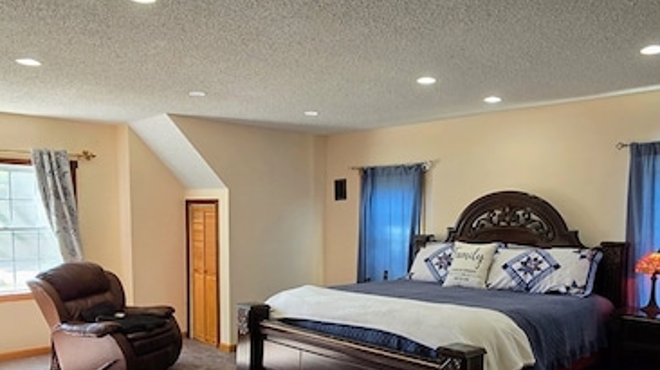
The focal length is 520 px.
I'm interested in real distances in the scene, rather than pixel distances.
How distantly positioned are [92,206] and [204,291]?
149 centimetres

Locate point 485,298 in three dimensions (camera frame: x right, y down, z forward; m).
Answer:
(1.09, 0.81, 3.81)

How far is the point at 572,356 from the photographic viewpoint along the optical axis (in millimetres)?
3418

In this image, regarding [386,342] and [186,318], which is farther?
[186,318]

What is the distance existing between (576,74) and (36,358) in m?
5.15

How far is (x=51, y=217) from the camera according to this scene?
4904 mm

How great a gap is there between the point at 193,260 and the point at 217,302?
0.62 metres

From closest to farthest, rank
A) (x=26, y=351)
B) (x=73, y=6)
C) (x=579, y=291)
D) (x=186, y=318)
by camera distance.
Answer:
(x=73, y=6) < (x=579, y=291) < (x=26, y=351) < (x=186, y=318)

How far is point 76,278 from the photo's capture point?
443 cm

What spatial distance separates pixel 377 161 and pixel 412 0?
145 inches

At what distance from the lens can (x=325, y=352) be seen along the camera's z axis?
3.21 m

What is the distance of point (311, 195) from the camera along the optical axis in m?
6.28

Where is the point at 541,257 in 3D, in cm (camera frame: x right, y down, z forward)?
(165, 58, 431)

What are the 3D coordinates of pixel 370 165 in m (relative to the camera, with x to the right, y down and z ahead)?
(0.43, -0.21, 5.96)

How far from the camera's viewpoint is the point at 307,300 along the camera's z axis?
3560 millimetres

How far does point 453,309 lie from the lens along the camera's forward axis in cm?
309

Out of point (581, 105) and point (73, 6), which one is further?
point (581, 105)

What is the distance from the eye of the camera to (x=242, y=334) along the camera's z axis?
12.1 ft

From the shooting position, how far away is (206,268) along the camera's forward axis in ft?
18.1

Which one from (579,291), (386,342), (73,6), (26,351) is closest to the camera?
(73,6)

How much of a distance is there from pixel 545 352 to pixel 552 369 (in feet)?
0.51

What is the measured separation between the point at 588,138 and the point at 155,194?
13.5 feet

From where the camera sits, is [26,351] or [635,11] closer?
[635,11]
